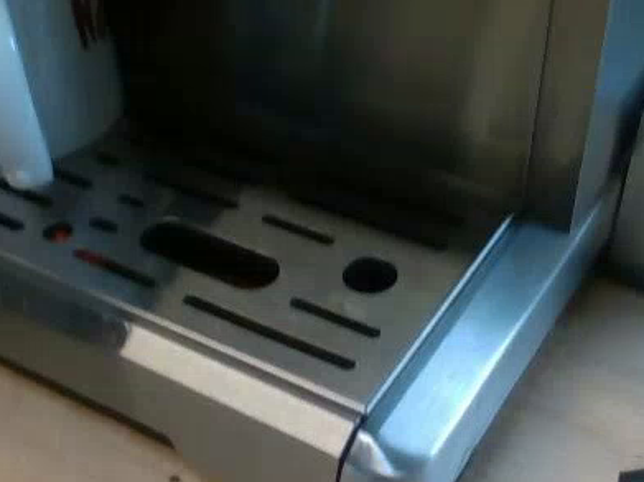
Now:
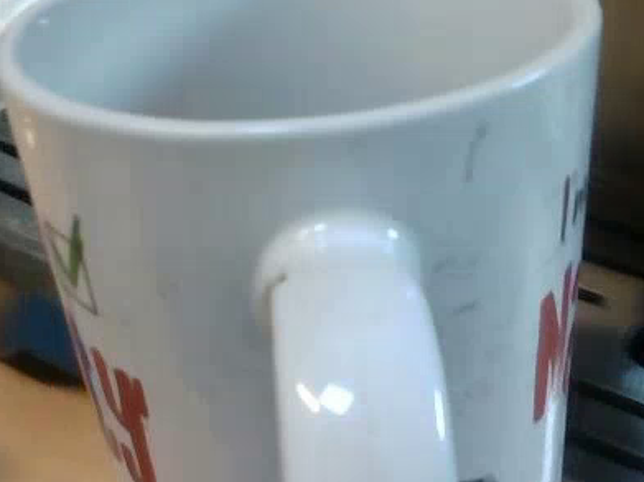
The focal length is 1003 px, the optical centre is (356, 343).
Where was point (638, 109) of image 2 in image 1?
[365, 88]
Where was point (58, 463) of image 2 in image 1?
out of view
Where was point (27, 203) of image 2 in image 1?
out of view
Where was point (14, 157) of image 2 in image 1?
out of view
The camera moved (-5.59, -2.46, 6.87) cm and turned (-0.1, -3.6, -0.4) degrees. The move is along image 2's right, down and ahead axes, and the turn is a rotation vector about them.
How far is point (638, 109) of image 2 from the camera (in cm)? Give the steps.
Same point in image 1: (365, 88)
Lens distortion: small
With the camera's turn undone = (365, 88) rotated by (0.1, 3.6, 0.4) degrees = (430, 86)
Parallax in x = 430 - 638 = -208 px
Pixels from centre = 430 - 356 = 74 px
Depth = (focal length * move right - pixels from centre * move ahead) / parallax = (1003 * (-5.59) - 74 * 6.87) / (-208) = (-5606.77 - 508.38) / (-208) = -6115.15 / (-208) = 29.4 cm
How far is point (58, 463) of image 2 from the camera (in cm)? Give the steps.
Same point in image 1: out of view, so can't triangulate
Estimated depth ≈ 33.3 cm
